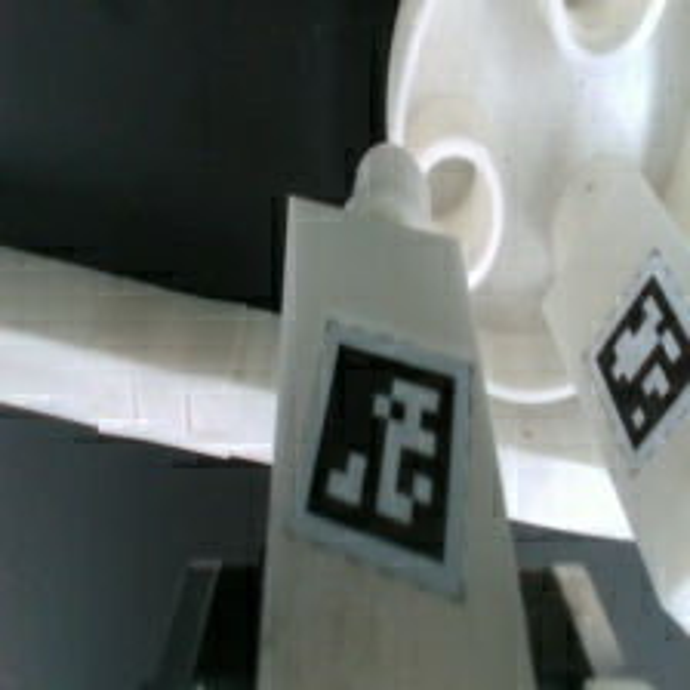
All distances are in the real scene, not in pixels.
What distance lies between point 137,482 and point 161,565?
3.4 cm

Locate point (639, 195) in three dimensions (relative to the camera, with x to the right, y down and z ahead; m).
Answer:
(0.081, -0.023, 0.137)

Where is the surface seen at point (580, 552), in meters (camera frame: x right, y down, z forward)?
(0.113, 0.059, 0.240)

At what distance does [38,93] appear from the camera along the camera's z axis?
0.18 meters

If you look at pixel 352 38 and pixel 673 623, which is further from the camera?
pixel 673 623

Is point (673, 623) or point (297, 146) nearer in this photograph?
point (297, 146)

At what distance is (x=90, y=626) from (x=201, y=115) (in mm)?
194

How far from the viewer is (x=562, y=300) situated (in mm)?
146

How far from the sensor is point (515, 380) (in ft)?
0.56

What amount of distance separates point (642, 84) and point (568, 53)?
0.04m

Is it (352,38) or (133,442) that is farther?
(133,442)

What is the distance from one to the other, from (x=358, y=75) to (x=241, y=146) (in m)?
0.05

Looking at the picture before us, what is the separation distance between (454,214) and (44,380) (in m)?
0.15

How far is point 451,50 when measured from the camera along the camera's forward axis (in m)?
0.15

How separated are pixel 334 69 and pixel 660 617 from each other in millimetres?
228

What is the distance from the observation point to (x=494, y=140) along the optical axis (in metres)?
0.17

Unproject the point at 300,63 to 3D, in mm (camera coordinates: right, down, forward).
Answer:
(-17, -54, 169)

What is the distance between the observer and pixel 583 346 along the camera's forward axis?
137 mm

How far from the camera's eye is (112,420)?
0.606ft

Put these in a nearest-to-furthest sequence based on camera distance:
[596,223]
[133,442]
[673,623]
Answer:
[596,223], [133,442], [673,623]

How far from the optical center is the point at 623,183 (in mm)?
142

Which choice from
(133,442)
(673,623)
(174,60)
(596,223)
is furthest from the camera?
(673,623)

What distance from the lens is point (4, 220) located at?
195mm
